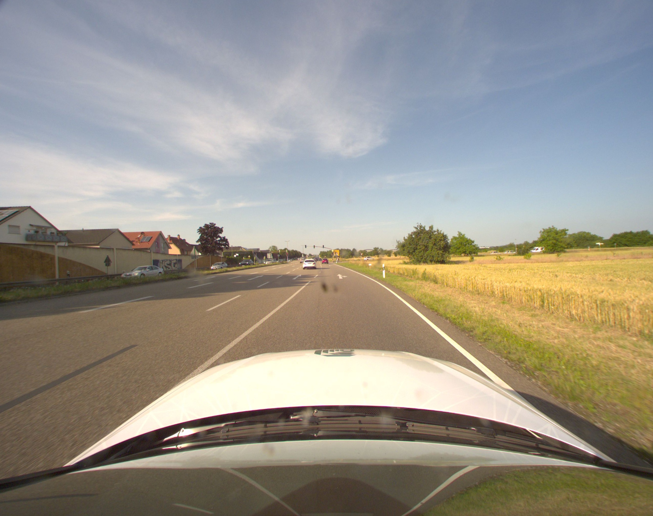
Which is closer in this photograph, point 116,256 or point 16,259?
point 16,259

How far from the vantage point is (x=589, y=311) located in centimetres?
592

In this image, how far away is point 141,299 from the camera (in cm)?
942

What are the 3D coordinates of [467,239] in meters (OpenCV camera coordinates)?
(39.35, -4.76, 70.51)

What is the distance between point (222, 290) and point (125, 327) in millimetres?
6503

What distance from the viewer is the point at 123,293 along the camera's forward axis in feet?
37.2

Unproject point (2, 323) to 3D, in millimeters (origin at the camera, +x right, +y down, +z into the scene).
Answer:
(-7994, 1602, 5940)

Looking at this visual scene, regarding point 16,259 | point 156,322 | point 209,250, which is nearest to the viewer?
point 156,322

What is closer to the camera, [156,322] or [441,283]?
[156,322]

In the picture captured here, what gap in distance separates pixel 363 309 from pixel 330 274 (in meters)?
16.2

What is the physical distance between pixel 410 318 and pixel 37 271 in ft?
95.7

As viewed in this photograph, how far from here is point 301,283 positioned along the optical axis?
14.7 metres

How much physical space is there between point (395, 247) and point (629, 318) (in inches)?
2751

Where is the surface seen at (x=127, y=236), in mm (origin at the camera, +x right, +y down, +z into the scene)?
(-54851, -5176, 65780)

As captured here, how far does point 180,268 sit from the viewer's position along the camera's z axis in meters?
40.4

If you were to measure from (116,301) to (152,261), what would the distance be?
2949 centimetres

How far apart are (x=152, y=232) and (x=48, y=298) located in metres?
69.0

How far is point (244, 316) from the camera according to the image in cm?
639

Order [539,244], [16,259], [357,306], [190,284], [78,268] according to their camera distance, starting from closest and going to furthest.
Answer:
[357,306] < [190,284] < [16,259] < [78,268] < [539,244]

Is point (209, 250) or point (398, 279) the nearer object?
point (398, 279)

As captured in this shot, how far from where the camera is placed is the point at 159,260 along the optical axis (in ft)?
115

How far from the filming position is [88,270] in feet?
79.4

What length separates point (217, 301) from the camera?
8849 millimetres
